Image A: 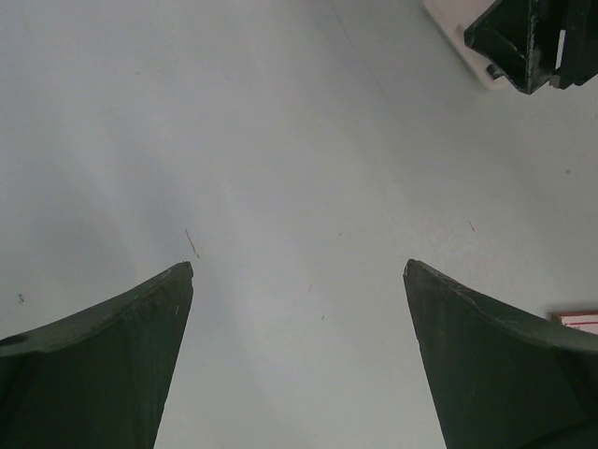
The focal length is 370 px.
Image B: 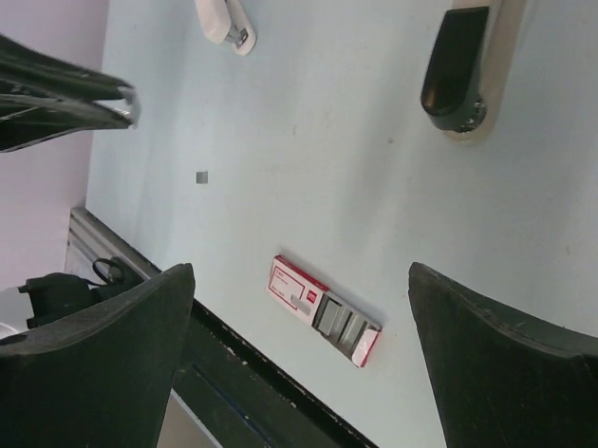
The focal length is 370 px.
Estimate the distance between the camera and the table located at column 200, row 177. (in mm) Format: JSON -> {"answer_mm": 464}
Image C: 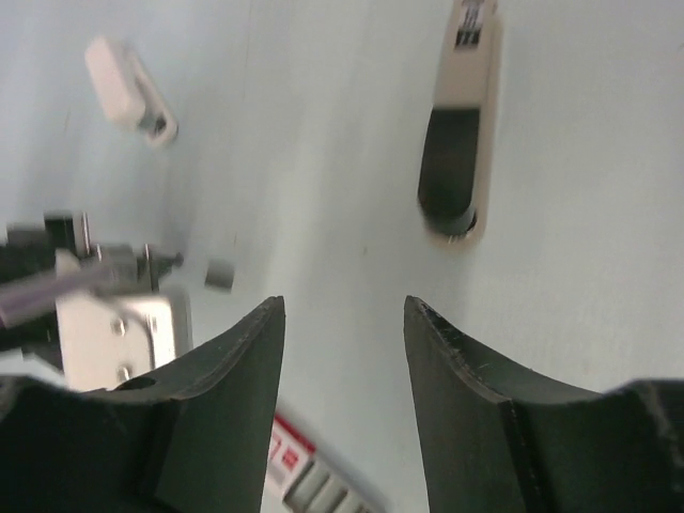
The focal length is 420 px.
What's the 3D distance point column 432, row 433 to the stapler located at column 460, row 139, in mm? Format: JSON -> {"answer_mm": 160}
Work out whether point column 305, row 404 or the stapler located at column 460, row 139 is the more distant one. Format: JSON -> {"answer": "point column 305, row 404"}
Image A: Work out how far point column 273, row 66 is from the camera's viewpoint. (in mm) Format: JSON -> {"answer_mm": 302}
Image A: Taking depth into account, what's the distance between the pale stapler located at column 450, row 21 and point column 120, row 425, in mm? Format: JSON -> {"answer_mm": 369}
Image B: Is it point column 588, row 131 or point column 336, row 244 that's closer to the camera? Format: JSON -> {"answer": "point column 588, row 131"}
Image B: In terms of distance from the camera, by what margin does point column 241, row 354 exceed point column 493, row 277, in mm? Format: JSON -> {"answer_mm": 183}
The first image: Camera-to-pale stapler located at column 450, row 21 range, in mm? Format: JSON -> {"answer_mm": 318}
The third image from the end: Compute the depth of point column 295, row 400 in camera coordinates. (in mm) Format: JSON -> {"answer_mm": 298}
